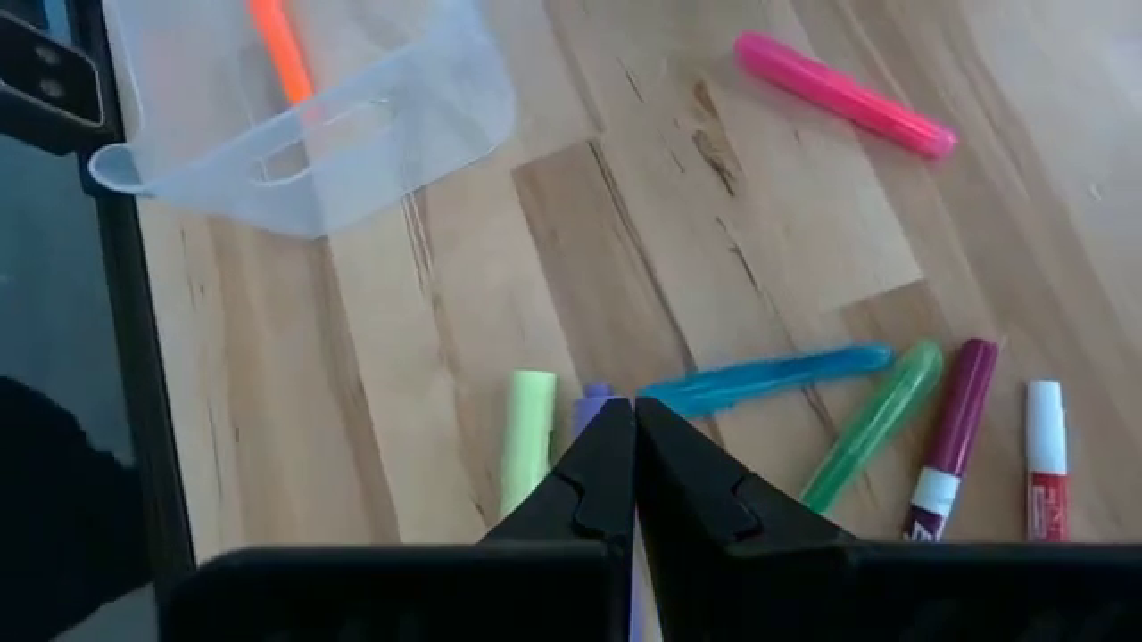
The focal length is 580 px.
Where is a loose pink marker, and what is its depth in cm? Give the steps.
Location: (841, 93)
Edges: (734, 43), (952, 149)
Apparent span = √((952 − 734)² + (149 − 43)²) = 242 px
Real span ≈ 9.1 cm
Distance from the camera = focal length × real span ÷ apparent span = 580 × 9.1 ÷ 242 = 21.8 cm
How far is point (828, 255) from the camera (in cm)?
21.7
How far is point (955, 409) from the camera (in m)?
0.19
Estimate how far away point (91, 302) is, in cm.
27.8
